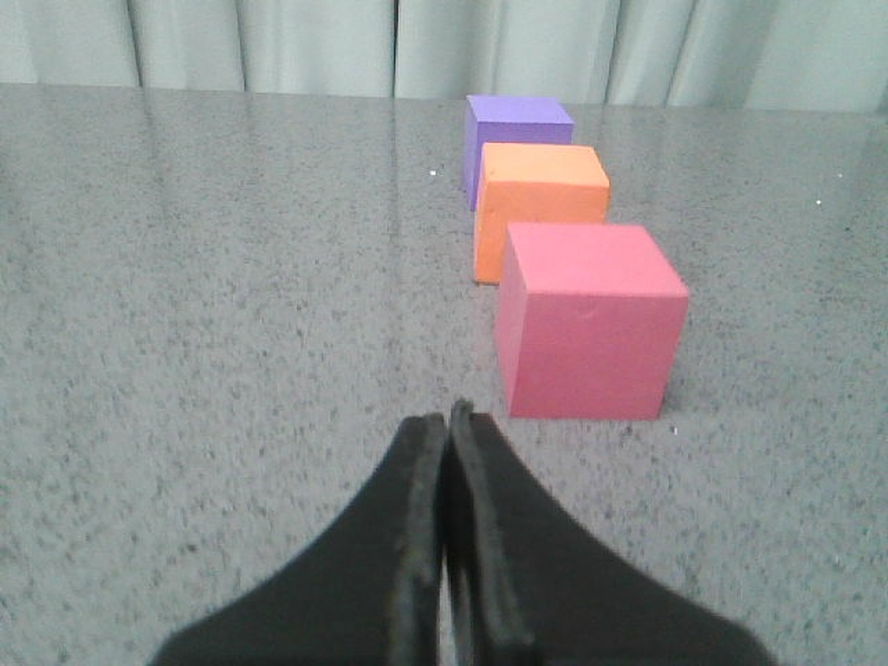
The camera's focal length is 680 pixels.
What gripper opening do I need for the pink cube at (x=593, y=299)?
7.8 cm
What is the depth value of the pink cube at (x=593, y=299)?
24.4 cm
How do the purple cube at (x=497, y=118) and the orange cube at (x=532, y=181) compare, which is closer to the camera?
the orange cube
